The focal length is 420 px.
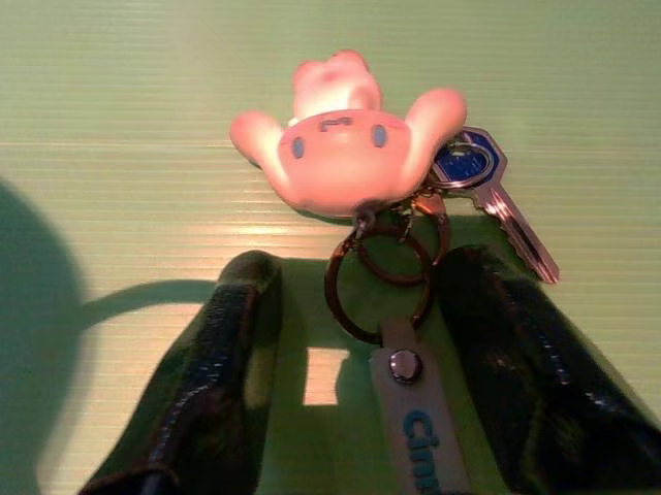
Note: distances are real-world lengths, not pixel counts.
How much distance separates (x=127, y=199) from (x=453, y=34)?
0.380 ft

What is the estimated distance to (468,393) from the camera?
96 mm

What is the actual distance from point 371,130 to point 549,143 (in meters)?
0.06

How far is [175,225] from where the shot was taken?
0.12m

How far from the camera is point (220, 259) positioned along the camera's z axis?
11.2 centimetres

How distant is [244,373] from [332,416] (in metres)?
0.04

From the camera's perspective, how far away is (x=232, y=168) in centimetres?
12.0

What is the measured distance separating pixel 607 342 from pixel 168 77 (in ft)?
0.48

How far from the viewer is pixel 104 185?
12.1cm

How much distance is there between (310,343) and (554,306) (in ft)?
0.18

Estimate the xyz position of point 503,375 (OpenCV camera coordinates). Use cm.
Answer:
(3.0, 2.3, 7.3)

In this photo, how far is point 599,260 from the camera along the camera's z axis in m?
0.11

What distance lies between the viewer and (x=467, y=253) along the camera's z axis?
9.8 centimetres

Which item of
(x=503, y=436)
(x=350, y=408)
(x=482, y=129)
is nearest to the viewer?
(x=503, y=436)

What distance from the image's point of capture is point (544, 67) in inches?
5.24

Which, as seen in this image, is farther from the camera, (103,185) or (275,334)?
(103,185)

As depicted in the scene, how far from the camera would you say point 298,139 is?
98mm

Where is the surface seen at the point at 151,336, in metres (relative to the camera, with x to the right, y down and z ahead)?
(-0.045, 0.023, 0.103)

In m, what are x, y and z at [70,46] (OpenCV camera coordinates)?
(-0.087, -0.066, 0.139)

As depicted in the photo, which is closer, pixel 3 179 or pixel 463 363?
pixel 463 363

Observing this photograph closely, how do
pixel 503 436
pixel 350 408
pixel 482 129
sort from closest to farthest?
pixel 503 436 → pixel 350 408 → pixel 482 129

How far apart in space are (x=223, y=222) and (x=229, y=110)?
0.128 ft

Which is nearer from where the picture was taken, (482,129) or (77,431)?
(77,431)
